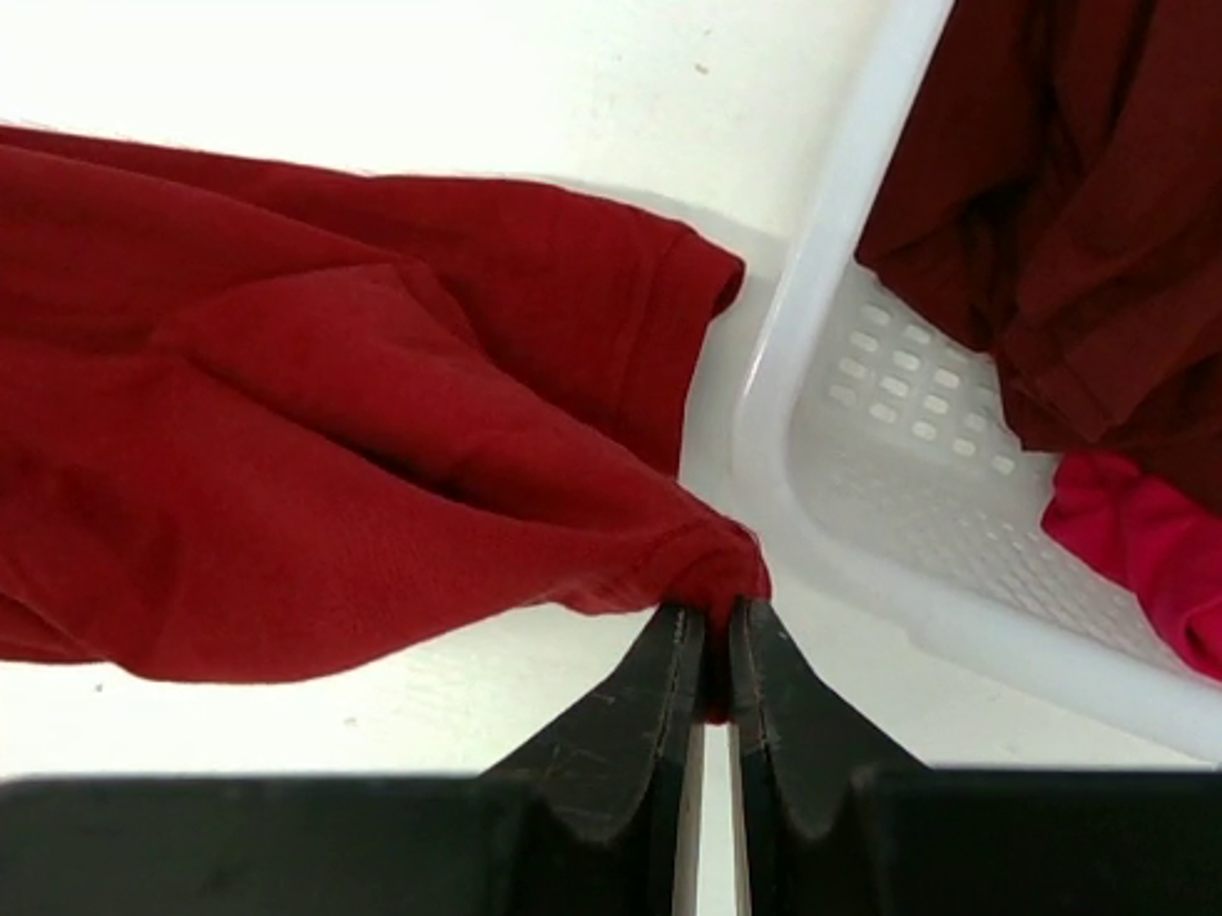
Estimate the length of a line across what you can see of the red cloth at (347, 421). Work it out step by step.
Physical span ≈ 13.7 cm
Edges: (347, 175), (347, 665)
Apparent span = 665 - 175 = 490 px
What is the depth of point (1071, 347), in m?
0.246
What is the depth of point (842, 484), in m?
0.308
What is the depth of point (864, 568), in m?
0.227
